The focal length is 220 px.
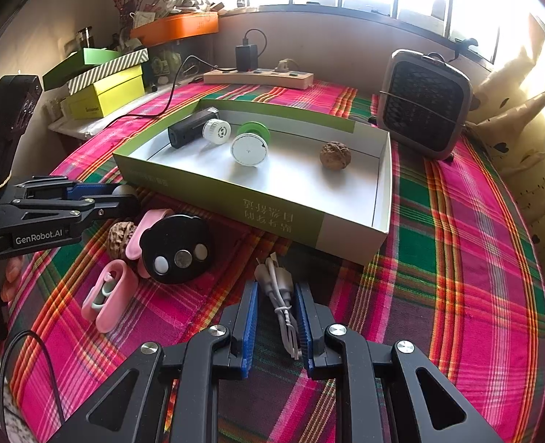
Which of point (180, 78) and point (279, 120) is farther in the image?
point (180, 78)

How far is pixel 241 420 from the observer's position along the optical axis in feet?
0.259

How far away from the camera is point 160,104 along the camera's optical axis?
36.9 centimetres

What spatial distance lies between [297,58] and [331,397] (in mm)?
677

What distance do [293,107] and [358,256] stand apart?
0.580ft

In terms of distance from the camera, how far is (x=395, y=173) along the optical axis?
0.211 m

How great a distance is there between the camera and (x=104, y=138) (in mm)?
289

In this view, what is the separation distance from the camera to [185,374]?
0.053m

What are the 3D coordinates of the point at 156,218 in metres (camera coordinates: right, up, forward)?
(-0.077, 0.002, 0.136)

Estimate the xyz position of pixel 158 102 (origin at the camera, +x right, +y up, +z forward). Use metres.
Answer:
(-0.238, 0.251, 0.378)

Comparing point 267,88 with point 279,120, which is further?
point 267,88

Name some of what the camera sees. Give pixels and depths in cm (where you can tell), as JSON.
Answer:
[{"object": "pink case", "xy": [110, 296], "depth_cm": 10.3}, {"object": "black disc", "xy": [177, 249], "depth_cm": 12.3}, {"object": "bundled white cable", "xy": [280, 296]}]

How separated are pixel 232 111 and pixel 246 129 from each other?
7.7 centimetres

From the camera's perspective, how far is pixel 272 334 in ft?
0.365

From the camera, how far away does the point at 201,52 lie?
0.533 meters

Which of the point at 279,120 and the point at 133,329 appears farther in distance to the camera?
the point at 279,120

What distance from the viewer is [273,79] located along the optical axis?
0.405 m

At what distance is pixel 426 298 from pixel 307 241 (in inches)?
3.71
